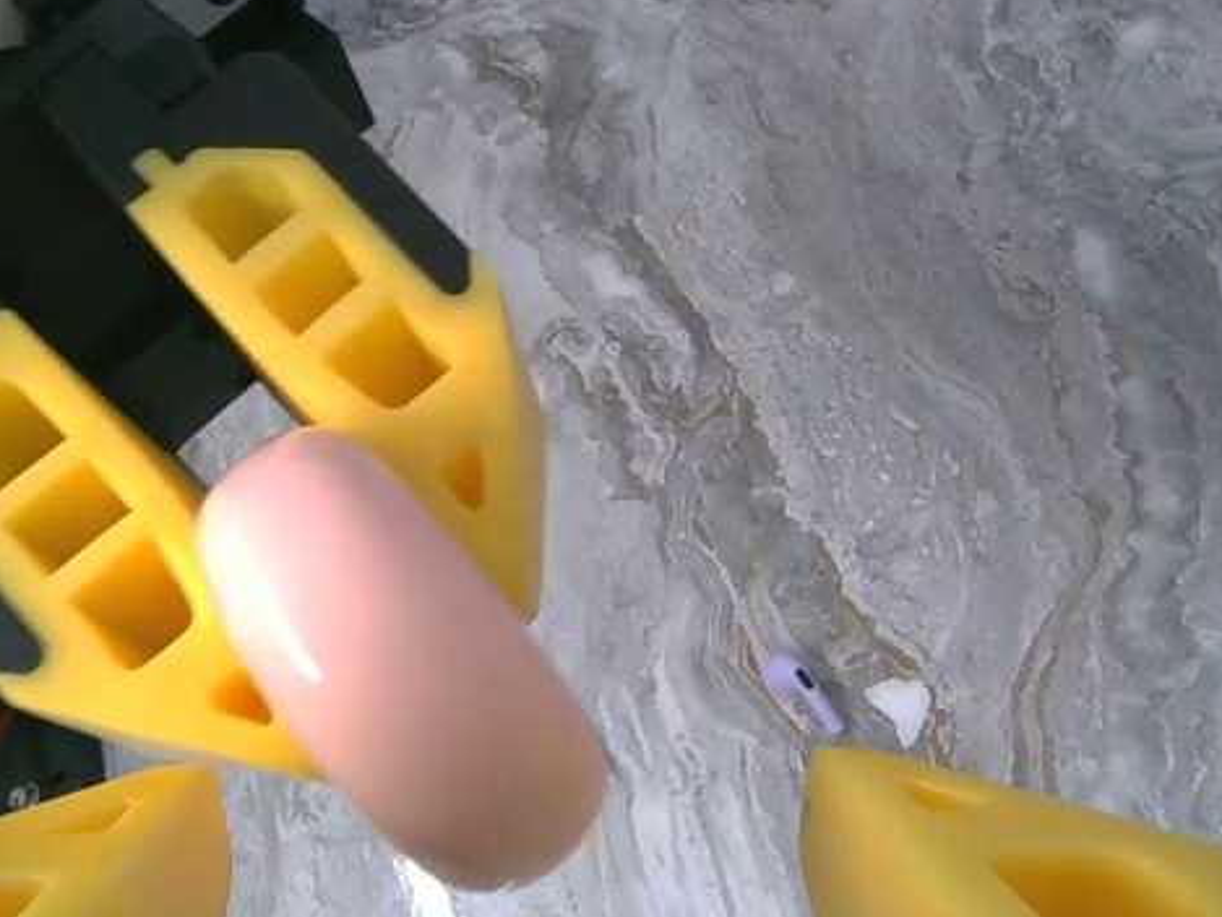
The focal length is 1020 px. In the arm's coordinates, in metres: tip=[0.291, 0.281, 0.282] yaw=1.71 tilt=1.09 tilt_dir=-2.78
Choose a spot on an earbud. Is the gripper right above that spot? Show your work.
Earbud: pixel (790, 676)
Spot straight below the gripper: (513, 802)
Gap right in the image ≈ -0.006 m, after correcting for the viewing angle (in raw pixels, the point is right of the landing spot)
Gap up in the image ≈ 0.094 m
Image right, in the arm's axes = (cos(yaw), sin(yaw)) = (cos(1.71), sin(1.71)) = (-0.139, 0.990)
Image up, in the arm's axes = (-sin(yaw), cos(yaw)) = (-0.990, -0.139)
Move = gap right * image right + gap up * image up = -0.006 * (-0.139, 0.990) + 0.094 * (-0.990, -0.139) = (-0.092, -0.019) m
New position = tip + move = (0.291, 0.281) + (-0.092, -0.019) = (0.199, 0.262) m
Length of the move = sqrt((-0.092)^2 + (-0.019)^2) = 0.094 m
Lined up (within 0.02 m)? 0.094 >= 0.02, so no
